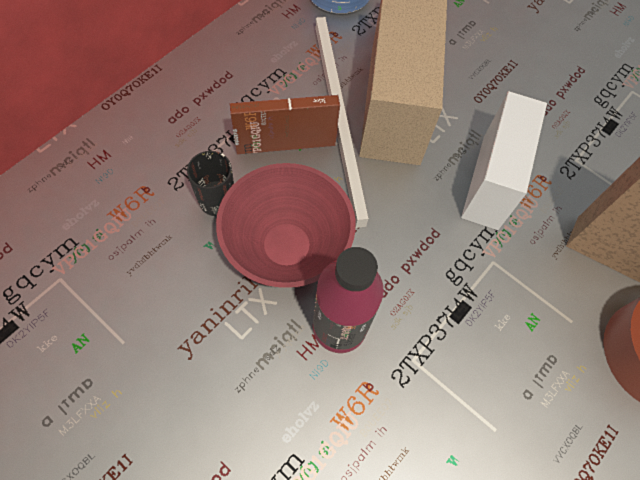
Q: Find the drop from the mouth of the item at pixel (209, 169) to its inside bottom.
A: 0.053 meters
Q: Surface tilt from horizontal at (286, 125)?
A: 90°
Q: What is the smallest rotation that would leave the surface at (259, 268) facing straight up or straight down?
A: 53°
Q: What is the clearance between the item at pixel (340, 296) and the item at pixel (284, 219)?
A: 0.008 meters
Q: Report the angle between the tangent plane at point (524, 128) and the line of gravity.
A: 90°
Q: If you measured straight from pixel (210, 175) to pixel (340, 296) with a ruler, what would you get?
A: 0.235 meters
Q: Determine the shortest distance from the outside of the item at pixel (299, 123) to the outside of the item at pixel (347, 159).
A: 0.004 meters
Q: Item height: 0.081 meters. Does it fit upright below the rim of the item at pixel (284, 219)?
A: nope
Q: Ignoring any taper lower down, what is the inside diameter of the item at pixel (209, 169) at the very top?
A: 0.039 meters
